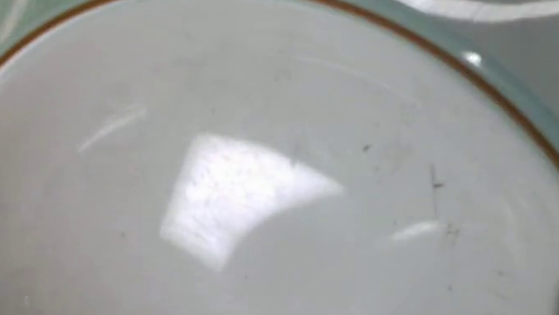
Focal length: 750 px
Input: What's the depth of the bowl at (247, 233) in this frame?
Output: About 0.127 m
Input: Let me know the depth of the spot at (121, 36).
Output: About 0.116 m
Input: distance from camera to the spot at (402, 218)?
Output: About 0.118 m
Input: Determine the distance from the bowl at (247, 233) to the spot at (402, 218).
Output: About 0.027 m
Input: What distance separates the spot at (180, 103) from the camera?
Output: About 0.121 m
Input: Does the spot at (180, 239) lie farther from the camera than the spot at (372, 85)?
Output: Yes
Input: please estimate depth for the spot at (226, 41)
Output: About 0.112 m
